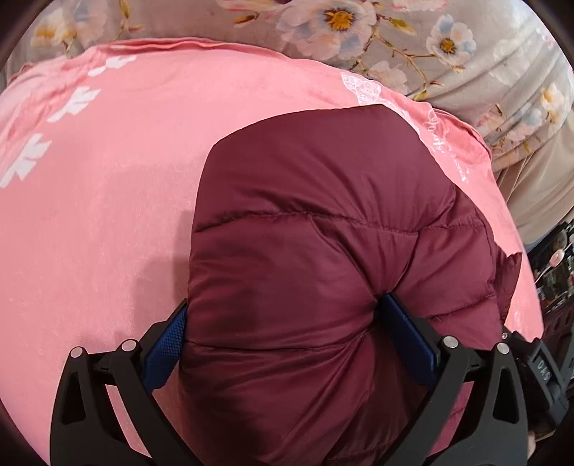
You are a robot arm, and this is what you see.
how far between the point at (365, 100) and the point at (360, 223)
Measure in metres. Answer in JSON.
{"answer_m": 0.424}
Which is nearer to us in this shot, the point at (181, 347) or the point at (360, 65)? Answer in JSON.
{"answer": "point at (181, 347)"}
How far from the camera would you say the point at (460, 166) is in metres? Answer in JSON.
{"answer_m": 0.405}
